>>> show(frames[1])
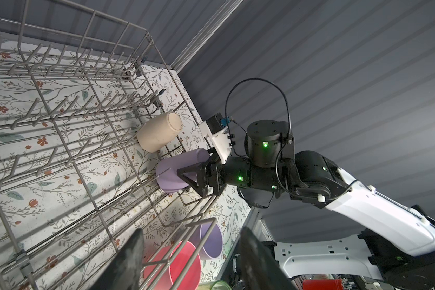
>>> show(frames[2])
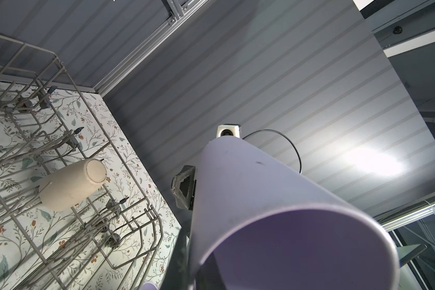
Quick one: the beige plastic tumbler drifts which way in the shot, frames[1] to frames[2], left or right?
left
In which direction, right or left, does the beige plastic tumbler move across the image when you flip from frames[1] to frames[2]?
left
